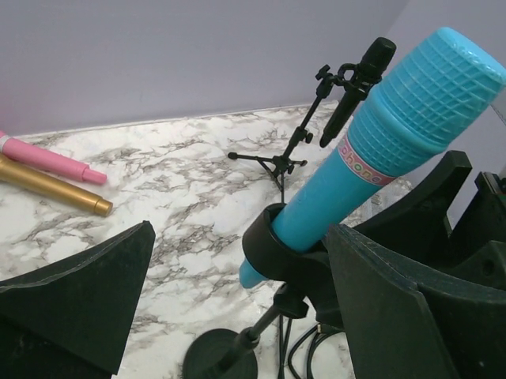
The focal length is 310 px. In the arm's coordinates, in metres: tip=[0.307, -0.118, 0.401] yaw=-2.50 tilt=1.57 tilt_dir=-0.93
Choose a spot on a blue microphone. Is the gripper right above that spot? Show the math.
Blue microphone: at (438, 90)
Going straight down, the gripper lands at: (169, 374)
Gap right in the image: about 0.058 m
Gap up in the image: about 0.027 m
Image right, in the arm's axes = (cos(yaw), sin(yaw)) = (cos(-2.50), sin(-2.50)) = (-0.801, -0.598)
Image up, in the arm's axes = (-sin(yaw), cos(yaw)) = (0.598, -0.801)
Move = gap right * image right + gap up * image up = 0.058 * (-0.801, -0.598) + 0.027 * (0.598, -0.801) = (-0.030, -0.056) m
Target = tip + move = (0.307, -0.118) + (-0.030, -0.056) = (0.277, -0.174) m
Length of the move = sqrt((-0.030)^2 + (-0.056)^2) = 0.064 m
Lined up (within 0.02 m)? 0.064 >= 0.02, so no
